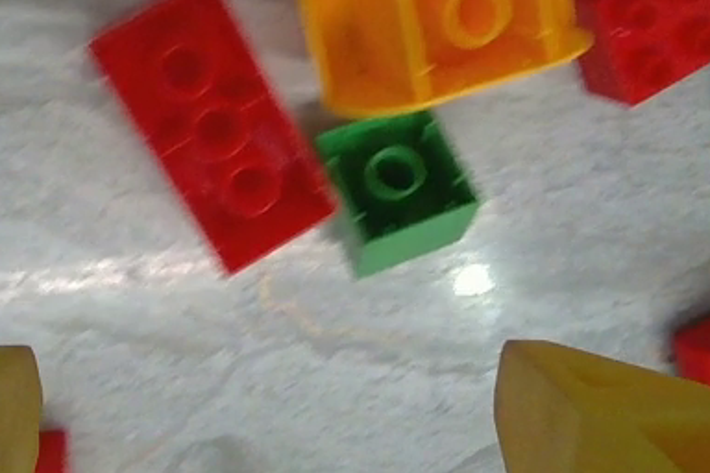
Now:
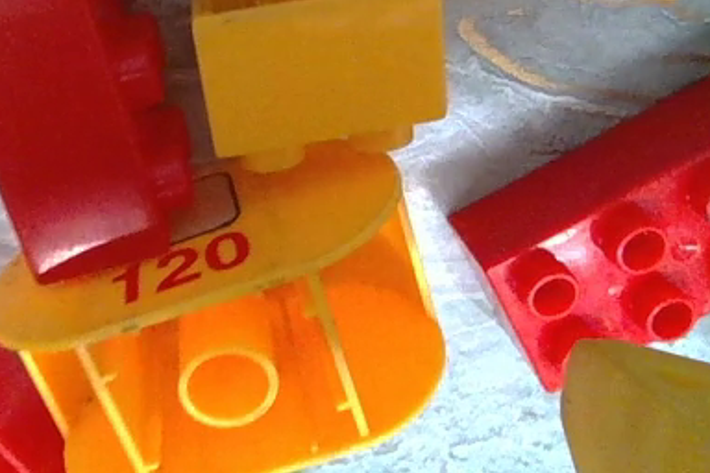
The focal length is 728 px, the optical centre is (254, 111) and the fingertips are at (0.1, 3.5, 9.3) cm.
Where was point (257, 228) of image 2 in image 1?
out of view
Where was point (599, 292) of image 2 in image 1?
[664, 27]
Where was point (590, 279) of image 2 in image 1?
[659, 16]
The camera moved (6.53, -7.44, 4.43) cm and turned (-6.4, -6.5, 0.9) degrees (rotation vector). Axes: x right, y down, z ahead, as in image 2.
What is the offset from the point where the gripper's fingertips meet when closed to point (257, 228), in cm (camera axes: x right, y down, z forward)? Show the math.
Same point in image 1: out of view, so can't triangulate
Depth by eye: about 9.8 cm
Right of the camera = (x - centre x) * depth / focal length = (257 - 254) * 9.8 / 728 = 0.0 cm
Down from the camera = (y - centre y) * depth / focal length = (228 - 111) * 9.8 / 728 = 1.6 cm
Offset = (right, down, depth) - fingertips = (0.0, 1.6, 9.8) - (0.1, 3.5, 9.3) = (-0.1, -1.9, 0.5) cm
Between the fingers? maybe
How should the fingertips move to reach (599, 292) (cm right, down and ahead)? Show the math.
Same point in image 1: (664, 27)
Lens distortion: small
Without the rotation = (664, 27) rotated by (6.4, 6.5, -0.9) degrees = (789, -75)
Disparity in y = -75 - 292 = -367 px
Pixels from centre = -75 - 111 = -186 px
Depth = (focal length * move down - pixels from centre * move ahead) / disparity = (728 * (-7.44) - (-186) * 4.43) / (-367) = (-5416.32 - (-823.98)) / (-367) = -4592.34 / (-367) = 12.5 cm
Right of the camera = (x - centre x) * depth / focal length = (599 - 254) * 12.5 / 728 = 5.9 cm
Down from the camera = (y - centre y) * depth / focal length = (292 - 111) * 12.5 / 728 = 3.1 cm
Offset = (right, down, depth) - fingertips = (5.9, 3.1, 12.5) - (0.1, 3.5, 9.3) = (5.8, -0.4, 3.2) cm
Between the fingers? no
